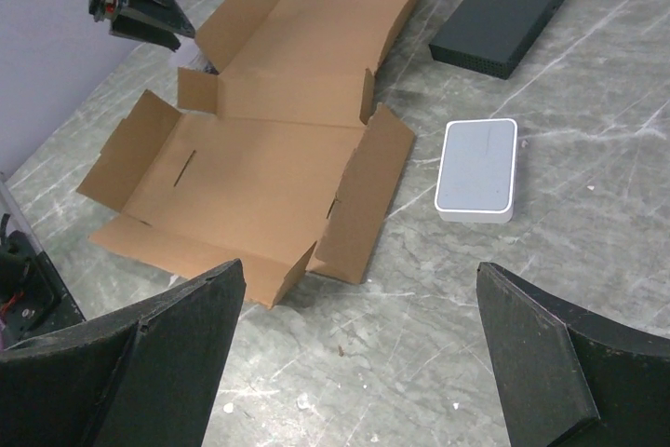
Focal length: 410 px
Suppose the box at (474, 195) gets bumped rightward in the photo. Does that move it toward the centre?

No.

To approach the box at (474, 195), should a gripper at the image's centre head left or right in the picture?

Right.

